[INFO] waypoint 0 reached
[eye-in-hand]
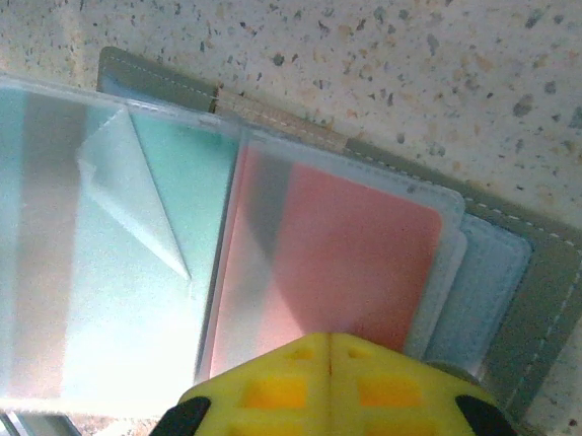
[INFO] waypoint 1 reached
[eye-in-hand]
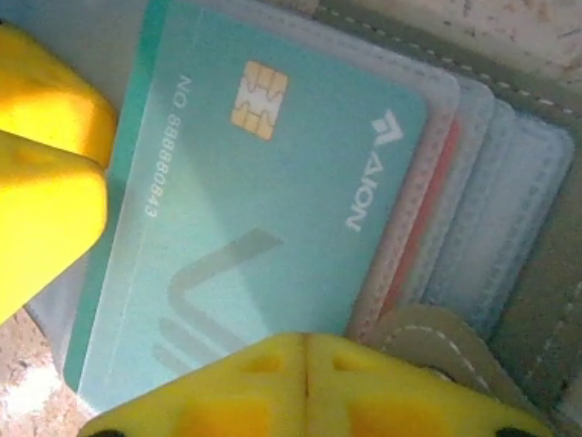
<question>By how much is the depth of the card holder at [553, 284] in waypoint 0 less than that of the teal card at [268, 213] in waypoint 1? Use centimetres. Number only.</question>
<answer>2.1</answer>
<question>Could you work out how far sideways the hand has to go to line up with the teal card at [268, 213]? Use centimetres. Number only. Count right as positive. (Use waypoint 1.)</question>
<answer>-0.6</answer>
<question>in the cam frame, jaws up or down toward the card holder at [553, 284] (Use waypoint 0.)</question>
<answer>up</answer>
